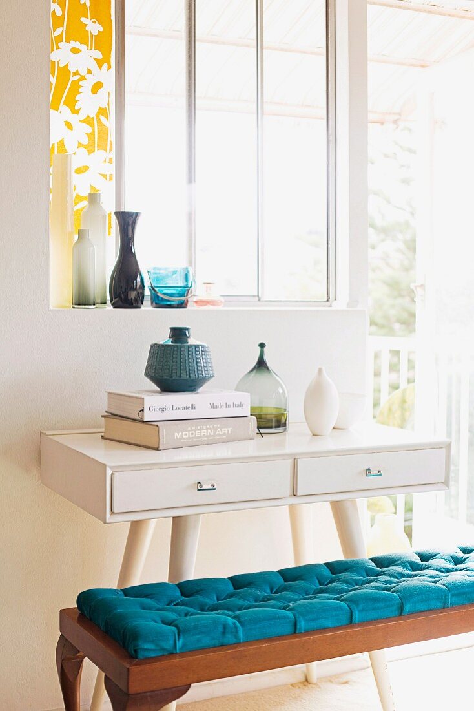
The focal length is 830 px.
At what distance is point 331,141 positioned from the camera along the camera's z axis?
2.75 meters

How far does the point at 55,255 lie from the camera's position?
2.29m

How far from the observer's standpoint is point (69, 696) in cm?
179

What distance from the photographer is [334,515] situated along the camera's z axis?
234cm

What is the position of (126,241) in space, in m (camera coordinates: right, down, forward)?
(-0.30, -0.31, 2.28)

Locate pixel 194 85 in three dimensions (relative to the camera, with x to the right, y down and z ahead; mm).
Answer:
(-130, -832, 2562)

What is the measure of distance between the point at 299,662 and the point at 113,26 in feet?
6.04

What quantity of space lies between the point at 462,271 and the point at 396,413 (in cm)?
124

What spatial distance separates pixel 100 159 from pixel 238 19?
662 millimetres

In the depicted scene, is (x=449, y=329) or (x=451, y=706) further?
(x=449, y=329)

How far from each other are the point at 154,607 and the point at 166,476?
11.1 inches

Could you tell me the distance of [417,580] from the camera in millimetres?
1853

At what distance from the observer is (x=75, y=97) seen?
7.84 feet

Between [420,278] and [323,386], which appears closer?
[323,386]

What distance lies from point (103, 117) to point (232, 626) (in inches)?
60.0

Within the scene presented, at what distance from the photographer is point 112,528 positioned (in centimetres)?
237

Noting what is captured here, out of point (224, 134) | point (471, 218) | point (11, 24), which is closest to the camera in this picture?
point (11, 24)

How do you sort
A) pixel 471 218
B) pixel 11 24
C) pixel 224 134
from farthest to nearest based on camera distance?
pixel 471 218, pixel 224 134, pixel 11 24

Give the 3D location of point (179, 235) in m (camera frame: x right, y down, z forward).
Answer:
(-0.18, -0.37, 2.56)

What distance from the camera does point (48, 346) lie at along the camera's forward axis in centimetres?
223

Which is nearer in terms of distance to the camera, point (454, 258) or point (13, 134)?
point (13, 134)

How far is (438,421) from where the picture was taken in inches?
150

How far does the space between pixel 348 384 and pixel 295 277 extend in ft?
1.33
